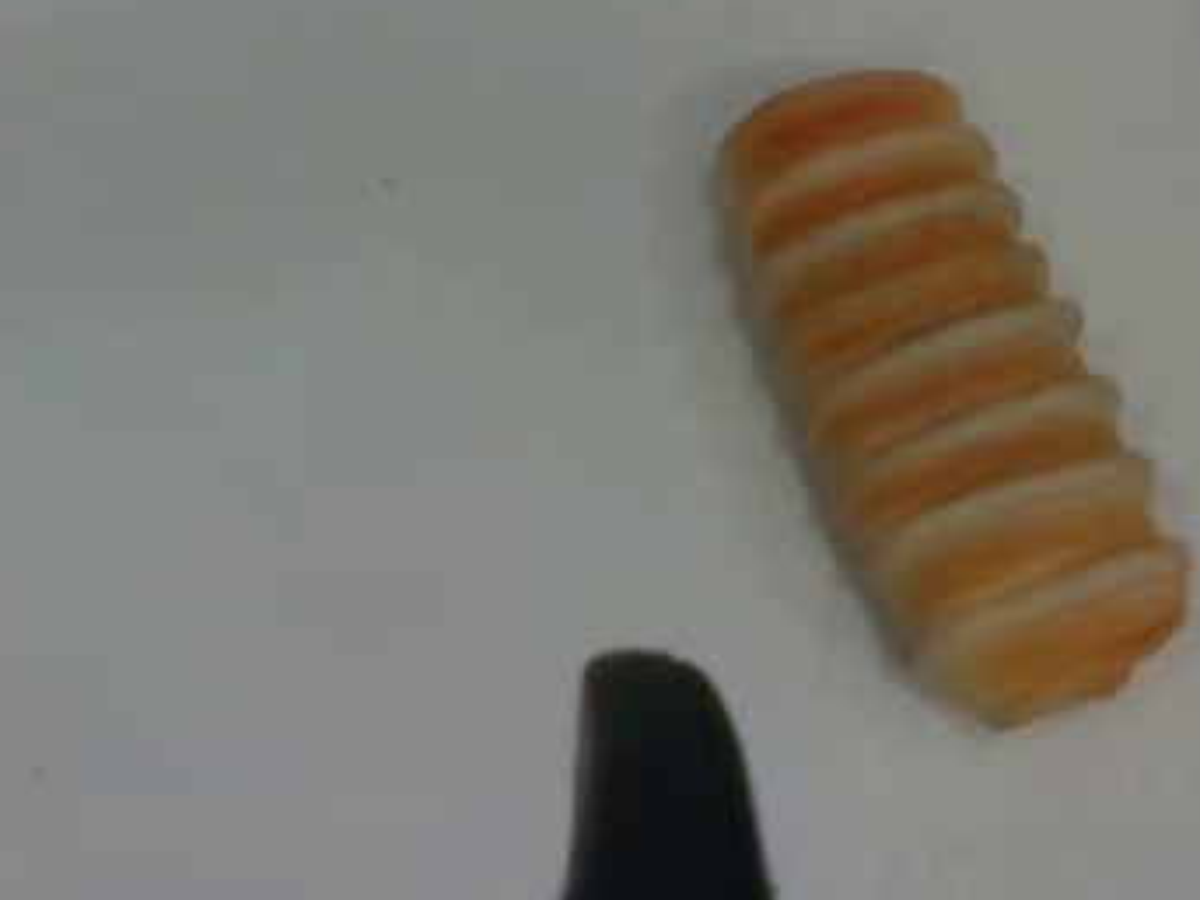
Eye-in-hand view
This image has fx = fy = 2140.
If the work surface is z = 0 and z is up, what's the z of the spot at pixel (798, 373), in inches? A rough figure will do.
Around 1 inch
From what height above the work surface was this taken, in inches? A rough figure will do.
Around 19 inches
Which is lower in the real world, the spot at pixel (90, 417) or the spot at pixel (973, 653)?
The spot at pixel (90, 417)
